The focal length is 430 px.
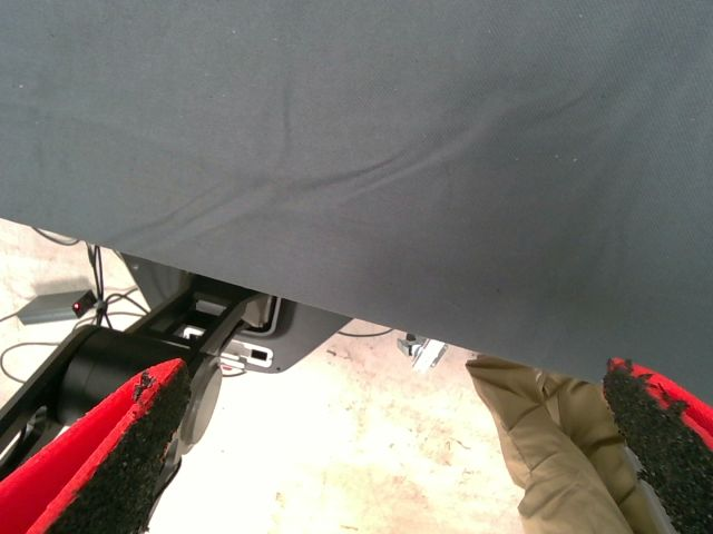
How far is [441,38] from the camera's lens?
17.1cm

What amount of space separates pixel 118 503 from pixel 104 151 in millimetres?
182

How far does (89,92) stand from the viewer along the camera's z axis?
191 millimetres

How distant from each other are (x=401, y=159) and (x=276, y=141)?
57 mm

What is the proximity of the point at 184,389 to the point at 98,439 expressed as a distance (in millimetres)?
21

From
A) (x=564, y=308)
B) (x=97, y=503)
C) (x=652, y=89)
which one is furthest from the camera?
(x=564, y=308)

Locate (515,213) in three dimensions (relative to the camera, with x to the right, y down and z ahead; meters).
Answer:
(0.071, -0.022, 0.198)

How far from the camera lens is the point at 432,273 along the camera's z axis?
21.9cm

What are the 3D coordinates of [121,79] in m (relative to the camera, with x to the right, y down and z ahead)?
(-0.107, -0.080, 0.187)

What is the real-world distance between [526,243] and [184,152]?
0.168m

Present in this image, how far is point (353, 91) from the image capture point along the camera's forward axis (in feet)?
0.597

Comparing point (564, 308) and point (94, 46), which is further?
point (564, 308)

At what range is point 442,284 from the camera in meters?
0.222

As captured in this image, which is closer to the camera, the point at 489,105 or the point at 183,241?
the point at 489,105

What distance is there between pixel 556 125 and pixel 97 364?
263 millimetres

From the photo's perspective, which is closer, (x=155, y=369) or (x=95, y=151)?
(x=155, y=369)

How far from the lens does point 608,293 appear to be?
0.217m

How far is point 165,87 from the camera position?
187 mm

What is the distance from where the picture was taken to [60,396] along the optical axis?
0.277 meters

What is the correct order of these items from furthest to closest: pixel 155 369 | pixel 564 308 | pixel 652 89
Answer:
pixel 564 308 > pixel 652 89 > pixel 155 369

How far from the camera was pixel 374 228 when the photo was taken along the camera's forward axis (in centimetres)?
20.7

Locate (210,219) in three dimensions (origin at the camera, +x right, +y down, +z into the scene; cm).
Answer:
(-7.5, -2.0, 20.9)

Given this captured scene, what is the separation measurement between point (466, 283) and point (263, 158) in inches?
4.63
